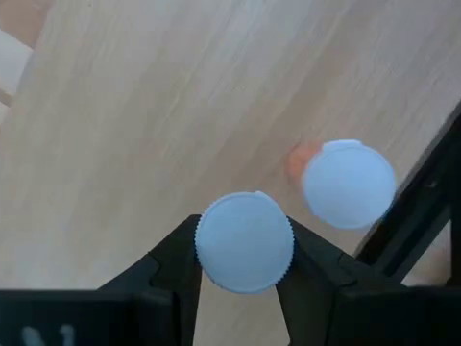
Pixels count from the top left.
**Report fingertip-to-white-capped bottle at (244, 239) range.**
1.0 inches.

